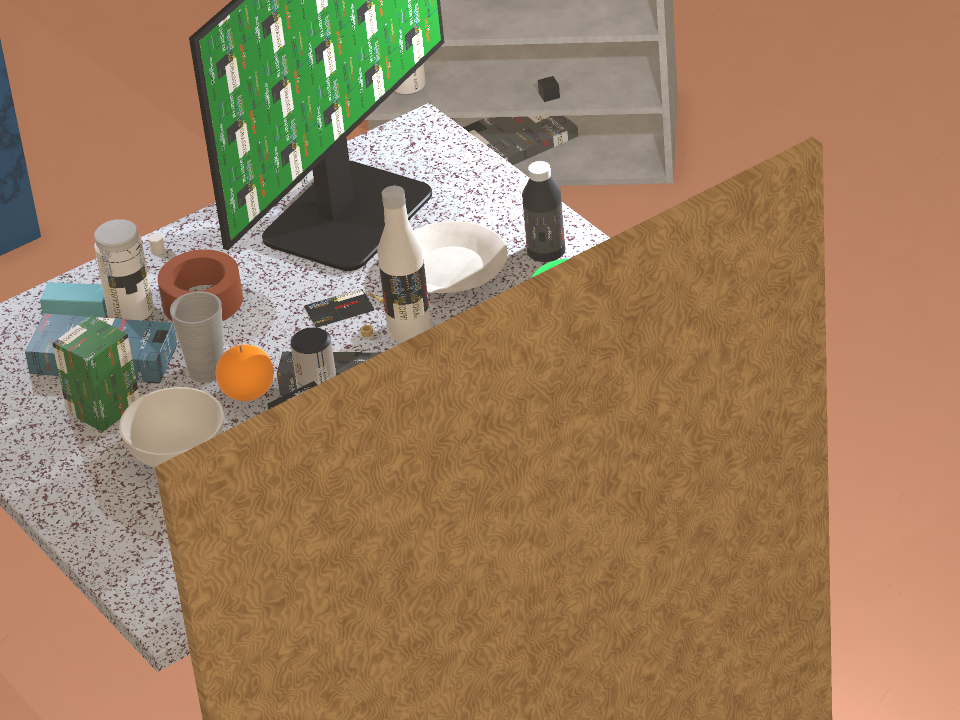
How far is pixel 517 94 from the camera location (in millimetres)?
6039

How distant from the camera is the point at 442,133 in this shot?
15.634 ft

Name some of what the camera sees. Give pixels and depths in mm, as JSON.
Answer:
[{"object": "monitor", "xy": [303, 115], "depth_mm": 4431}, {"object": "card", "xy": [339, 308], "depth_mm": 4458}]

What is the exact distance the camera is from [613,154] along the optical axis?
20.148 ft

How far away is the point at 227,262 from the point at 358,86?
1.019 ft

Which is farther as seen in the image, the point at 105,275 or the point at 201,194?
the point at 201,194

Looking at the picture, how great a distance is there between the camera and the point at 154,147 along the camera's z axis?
630.5cm

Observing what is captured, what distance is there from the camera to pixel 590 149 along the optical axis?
242.51 inches

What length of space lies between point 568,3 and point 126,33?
1.104m

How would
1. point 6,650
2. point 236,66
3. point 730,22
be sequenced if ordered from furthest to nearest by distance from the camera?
point 730,22
point 6,650
point 236,66

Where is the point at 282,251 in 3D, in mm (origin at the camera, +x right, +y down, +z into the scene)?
(-278, -153, 4568)

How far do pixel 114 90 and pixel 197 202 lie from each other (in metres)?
0.444

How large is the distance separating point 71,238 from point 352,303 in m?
1.740

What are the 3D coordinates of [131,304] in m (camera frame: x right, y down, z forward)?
(-0.477, -0.076, 4.439)

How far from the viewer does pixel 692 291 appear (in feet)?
13.059

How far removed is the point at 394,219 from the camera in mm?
4275

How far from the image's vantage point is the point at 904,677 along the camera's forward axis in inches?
197.73

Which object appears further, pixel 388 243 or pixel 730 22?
pixel 730 22
